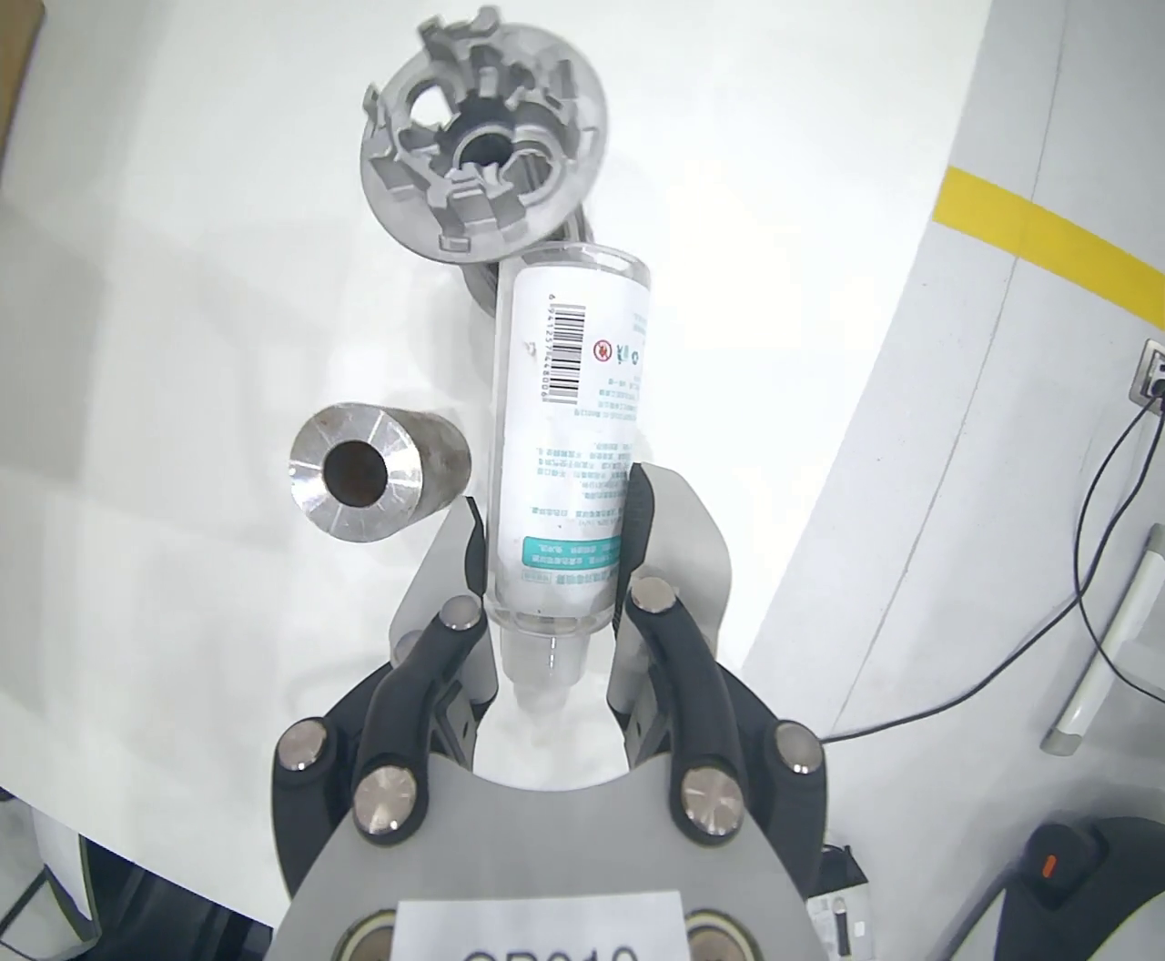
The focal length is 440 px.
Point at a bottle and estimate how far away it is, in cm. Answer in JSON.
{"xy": [569, 429], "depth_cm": 9.6}
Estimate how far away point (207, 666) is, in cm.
18.1
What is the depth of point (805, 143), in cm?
14.5
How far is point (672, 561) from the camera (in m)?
0.09
